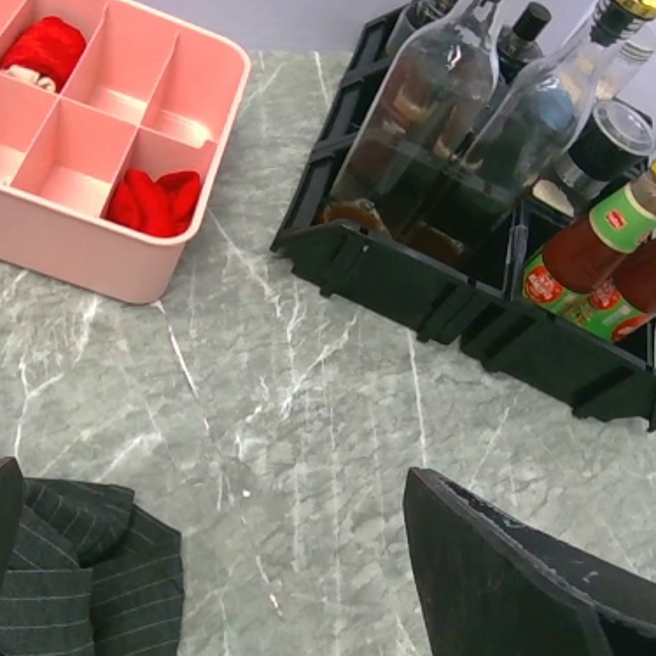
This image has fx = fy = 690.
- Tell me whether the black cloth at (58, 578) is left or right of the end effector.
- Left
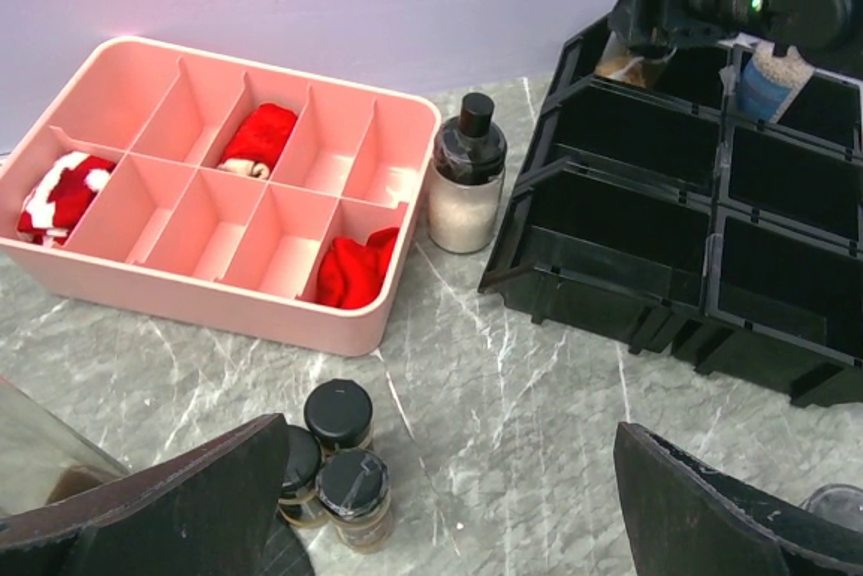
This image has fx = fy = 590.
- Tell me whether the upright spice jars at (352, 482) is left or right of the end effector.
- Left
